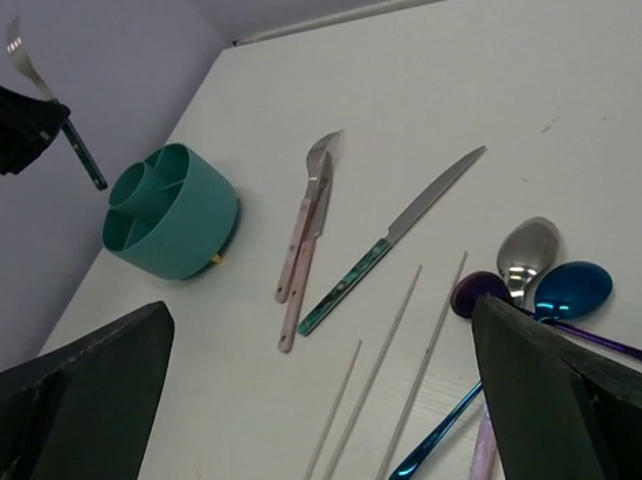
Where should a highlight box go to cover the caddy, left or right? left
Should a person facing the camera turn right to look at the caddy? yes
